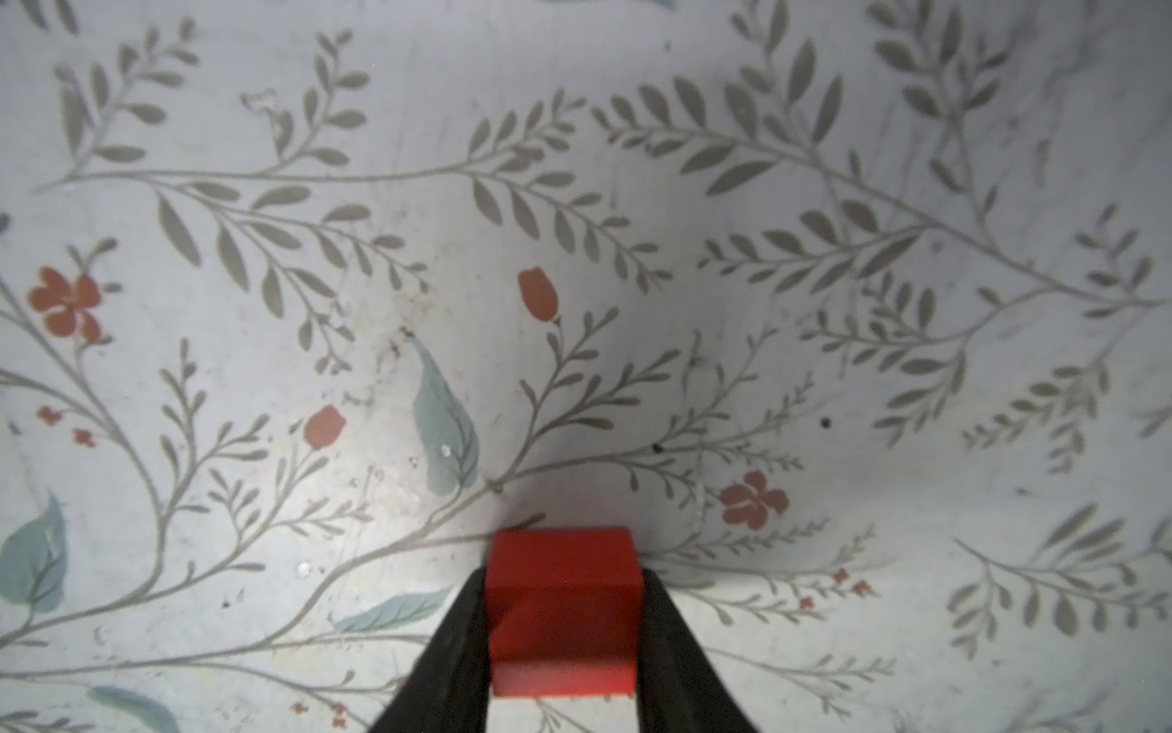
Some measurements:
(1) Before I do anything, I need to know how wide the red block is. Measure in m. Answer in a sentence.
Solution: The span of the red block from edge to edge is 0.031 m.
